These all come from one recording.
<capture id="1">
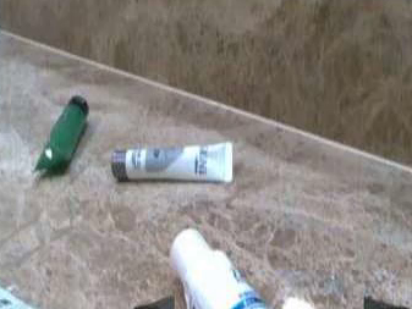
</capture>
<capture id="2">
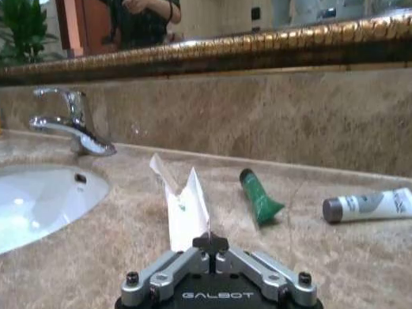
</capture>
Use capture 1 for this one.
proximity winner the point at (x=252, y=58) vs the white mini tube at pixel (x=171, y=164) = The white mini tube at pixel (x=171, y=164).
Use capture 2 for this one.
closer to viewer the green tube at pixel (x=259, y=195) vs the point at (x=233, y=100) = The green tube at pixel (x=259, y=195).
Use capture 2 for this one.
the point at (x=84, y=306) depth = 22.0 cm.
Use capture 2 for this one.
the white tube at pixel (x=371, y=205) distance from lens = 30.5 cm.
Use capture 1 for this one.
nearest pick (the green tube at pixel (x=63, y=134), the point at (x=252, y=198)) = The point at (x=252, y=198).
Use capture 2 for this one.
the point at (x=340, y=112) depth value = 42.4 cm.
